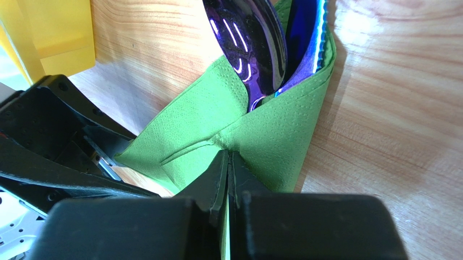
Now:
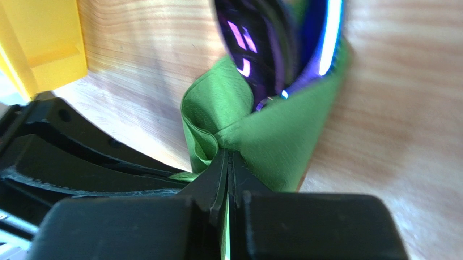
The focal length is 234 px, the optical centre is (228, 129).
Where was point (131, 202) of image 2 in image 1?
on the gripper
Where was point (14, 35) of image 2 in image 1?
[27, 26]
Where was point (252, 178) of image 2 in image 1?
on the gripper
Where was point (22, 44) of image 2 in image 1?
[34, 34]
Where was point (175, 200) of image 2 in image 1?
on the gripper
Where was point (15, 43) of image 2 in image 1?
[27, 33]
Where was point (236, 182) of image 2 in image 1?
on the gripper
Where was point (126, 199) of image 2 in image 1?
on the gripper
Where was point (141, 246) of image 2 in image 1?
on the gripper
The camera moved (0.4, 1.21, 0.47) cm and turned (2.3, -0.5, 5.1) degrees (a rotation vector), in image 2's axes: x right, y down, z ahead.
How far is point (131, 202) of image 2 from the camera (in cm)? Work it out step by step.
Match in image 1: it moves with the camera, so can't triangulate
Estimated depth: about 3.4 cm
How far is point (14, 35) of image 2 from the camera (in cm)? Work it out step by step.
Match in image 1: (27, 26)
Lens distortion: small
Corrected for the turn = (27, 26) rotated by (-2.3, 0.5, -5.1) degrees = (26, 55)
Shift in y = 55 - 35 = 20 px
Pixels from centre = 55 - 129 = -74 px
Depth = (focal length * move down - pixels from centre * move ahead) / shift = (234 * 1.21 - (-74) * 0.47) / 20 = (283.14 - (-34.78)) / 20 = 317.92 / 20 = 15.9 cm
